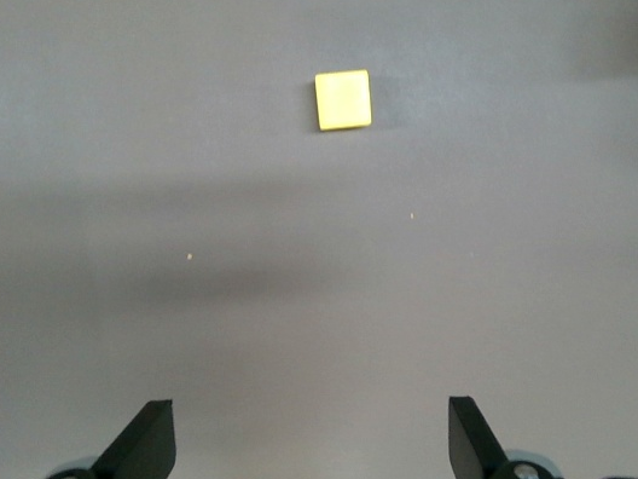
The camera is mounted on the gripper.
How far would I have to move to get from the block at (x=343, y=101) to the spot at (x=574, y=149) in a straight line?
25cm.

depth of the block at (x=343, y=101)
45cm.

please estimate depth for the spot at (x=126, y=442)
13cm.

Calculate the distance from the spot at (x=206, y=237) to the spot at (x=126, y=442).
40cm.

Judge whether the spot at (x=636, y=303) lies more than 100cm away from the camera.
No.

Distance of the spot at (x=496, y=149) from the lens?
49cm.

How far apart, point to point, are the spot at (x=576, y=208) and the spot at (x=496, y=149)?
12cm.

